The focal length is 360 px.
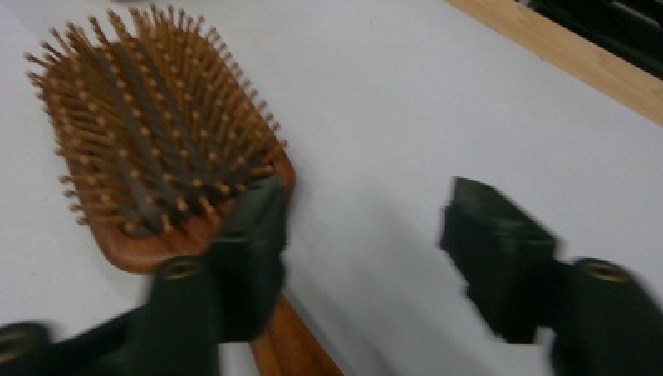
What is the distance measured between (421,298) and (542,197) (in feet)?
0.304

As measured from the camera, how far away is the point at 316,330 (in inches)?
5.50

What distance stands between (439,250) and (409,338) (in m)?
0.042

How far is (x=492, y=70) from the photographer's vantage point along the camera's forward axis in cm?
24.1

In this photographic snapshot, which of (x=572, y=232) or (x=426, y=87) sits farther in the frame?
(x=426, y=87)

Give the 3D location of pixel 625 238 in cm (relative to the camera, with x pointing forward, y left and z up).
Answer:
(18.3, -14.9, -2.6)

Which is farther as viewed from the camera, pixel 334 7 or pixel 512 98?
pixel 334 7

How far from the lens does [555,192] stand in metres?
0.193

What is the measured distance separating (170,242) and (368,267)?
79 millimetres

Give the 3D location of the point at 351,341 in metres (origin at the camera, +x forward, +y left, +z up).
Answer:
(0.139, -0.008, -0.059)

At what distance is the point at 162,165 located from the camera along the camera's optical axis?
13.9 centimetres

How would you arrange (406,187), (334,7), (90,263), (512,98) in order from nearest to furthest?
(90,263)
(406,187)
(512,98)
(334,7)

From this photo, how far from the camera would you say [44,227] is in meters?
0.144

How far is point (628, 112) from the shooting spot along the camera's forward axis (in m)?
0.239

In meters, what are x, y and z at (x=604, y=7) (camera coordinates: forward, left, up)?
(1.535, -1.166, 0.772)

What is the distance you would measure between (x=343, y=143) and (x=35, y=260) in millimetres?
140

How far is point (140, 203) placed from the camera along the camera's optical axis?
13.5 centimetres

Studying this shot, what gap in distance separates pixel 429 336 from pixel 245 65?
6.71 inches

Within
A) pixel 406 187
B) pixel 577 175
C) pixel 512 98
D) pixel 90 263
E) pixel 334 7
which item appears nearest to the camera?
pixel 90 263

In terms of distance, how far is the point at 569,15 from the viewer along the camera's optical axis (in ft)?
4.808

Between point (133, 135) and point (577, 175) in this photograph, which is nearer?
point (133, 135)

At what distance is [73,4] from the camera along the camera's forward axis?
213 mm

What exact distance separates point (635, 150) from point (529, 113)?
67 millimetres
